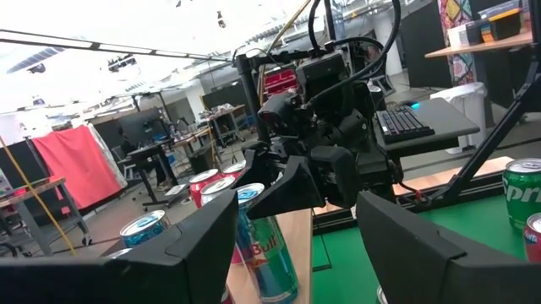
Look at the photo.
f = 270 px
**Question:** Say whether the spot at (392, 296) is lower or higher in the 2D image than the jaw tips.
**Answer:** lower

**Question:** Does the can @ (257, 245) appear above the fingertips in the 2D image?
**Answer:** no

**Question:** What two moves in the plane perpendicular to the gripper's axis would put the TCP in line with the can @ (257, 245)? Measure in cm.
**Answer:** 2.7cm left, 13.7cm down

